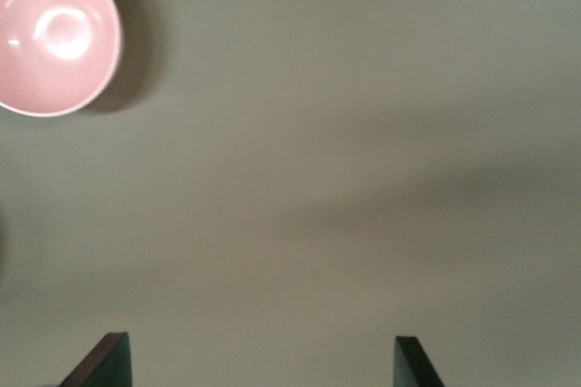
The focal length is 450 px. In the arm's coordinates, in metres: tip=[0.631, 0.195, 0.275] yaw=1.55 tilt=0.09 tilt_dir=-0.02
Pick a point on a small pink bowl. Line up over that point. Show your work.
Small pink bowl: pixel (34, 31)
Going straight down, the gripper lands at: (282, 186)
Gap right in the picture ≈ -0.218 m
Gap up in the picture ≈ 0.145 m
Picture right, in the arm's axes = (cos(yaw), sin(yaw)) = (cos(1.55), sin(1.55)) = (0.021, 1.000)
Picture up, in the arm's axes = (-sin(yaw), cos(yaw)) = (-1.000, 0.021)
Move = gap right × picture right + gap up × picture up = -0.218 × (0.021, 1.000) + 0.145 × (-1.000, 0.021) = (-0.150, -0.215) m
Target = tip + move = (0.631, 0.195) + (-0.150, -0.215) = (0.481, -0.020) m
Distance to move = √((-0.150)² + (-0.215)²) = 0.262 m
Already lined up (within 0.02 m)? 0.262 ≥ 0.02, so no
